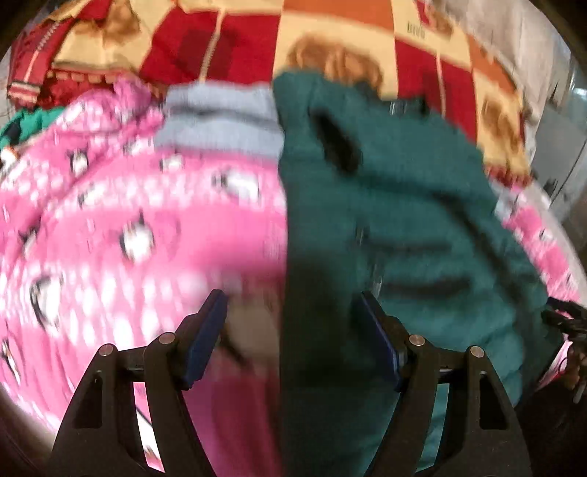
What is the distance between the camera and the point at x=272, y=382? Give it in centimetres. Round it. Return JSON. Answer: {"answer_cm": 11}
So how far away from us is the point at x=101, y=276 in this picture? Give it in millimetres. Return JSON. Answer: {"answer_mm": 126}
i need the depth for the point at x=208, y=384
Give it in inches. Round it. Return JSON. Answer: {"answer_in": 4}
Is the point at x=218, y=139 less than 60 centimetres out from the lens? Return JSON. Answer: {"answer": true}
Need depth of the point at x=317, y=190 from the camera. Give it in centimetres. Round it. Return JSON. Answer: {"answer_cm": 21}
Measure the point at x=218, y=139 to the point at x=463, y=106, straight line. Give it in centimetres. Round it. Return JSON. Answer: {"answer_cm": 62}
